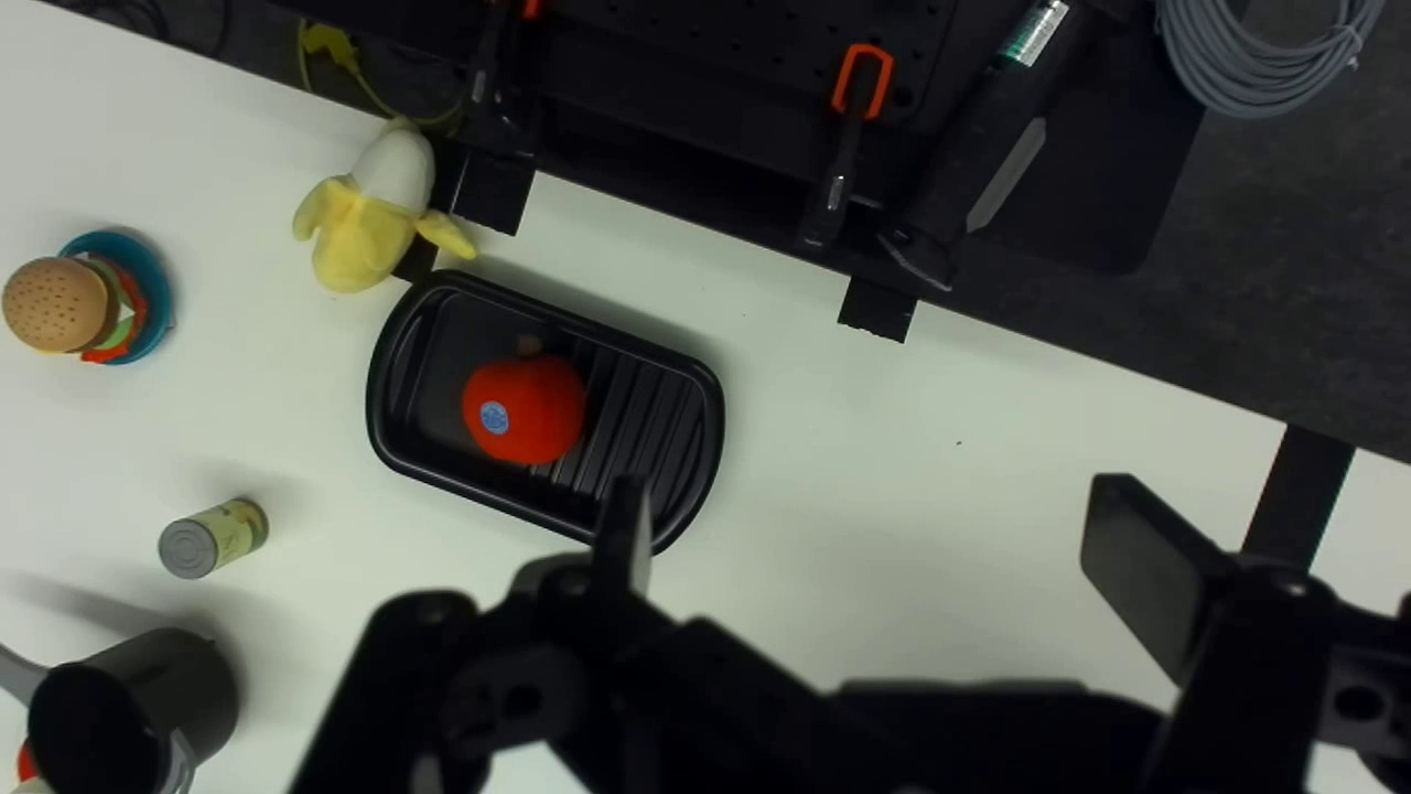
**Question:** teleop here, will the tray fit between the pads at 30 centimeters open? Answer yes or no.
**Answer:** yes

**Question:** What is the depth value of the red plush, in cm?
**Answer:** Looks like 52.3 centimeters.

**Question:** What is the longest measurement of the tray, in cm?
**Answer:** around 25.8 centimeters

